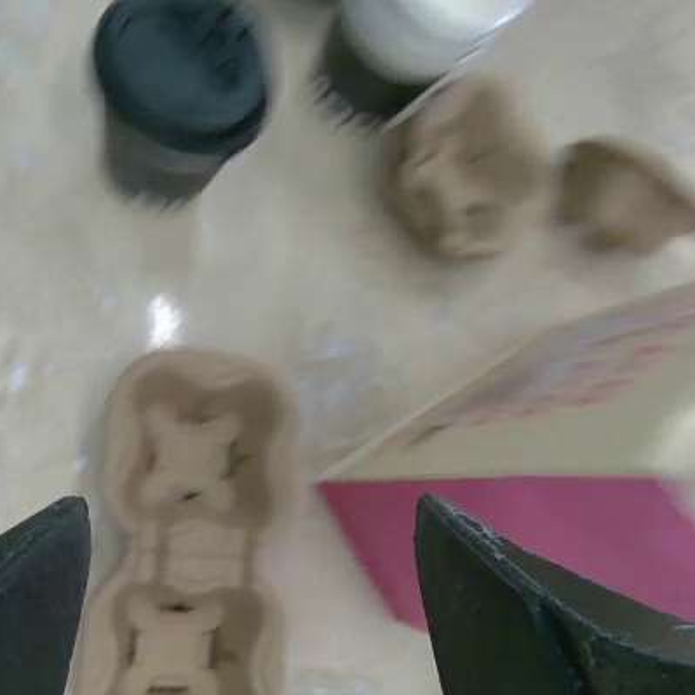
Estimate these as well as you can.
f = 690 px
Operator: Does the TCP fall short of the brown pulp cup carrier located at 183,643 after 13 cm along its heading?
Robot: No.
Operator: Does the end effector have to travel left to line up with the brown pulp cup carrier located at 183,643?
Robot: Yes.
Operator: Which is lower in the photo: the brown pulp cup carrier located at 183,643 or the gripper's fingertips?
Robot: The brown pulp cup carrier located at 183,643.
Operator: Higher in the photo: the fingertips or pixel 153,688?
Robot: The fingertips.
